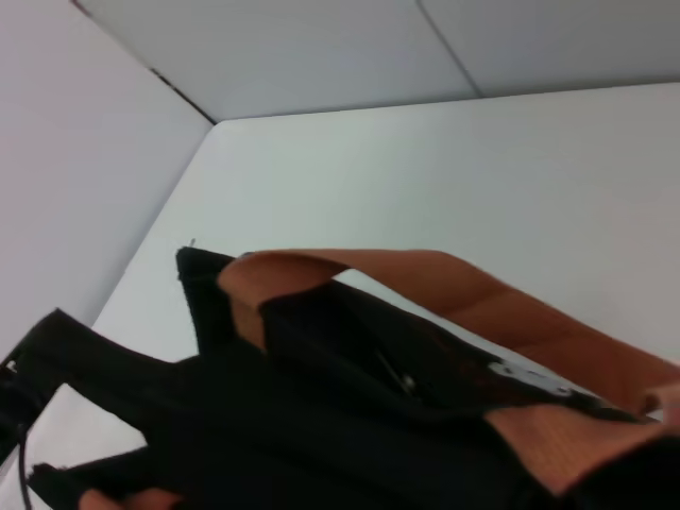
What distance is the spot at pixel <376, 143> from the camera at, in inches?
I'd say 23.0 in.

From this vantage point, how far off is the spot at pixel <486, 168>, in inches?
Around 19.0 in.

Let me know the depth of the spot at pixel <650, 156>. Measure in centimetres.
40.2 cm, roughly.

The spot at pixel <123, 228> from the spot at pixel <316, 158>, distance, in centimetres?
About 27.6 cm apart.

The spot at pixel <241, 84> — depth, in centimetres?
That's 69.8 cm.

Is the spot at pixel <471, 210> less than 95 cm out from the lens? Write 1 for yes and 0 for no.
1

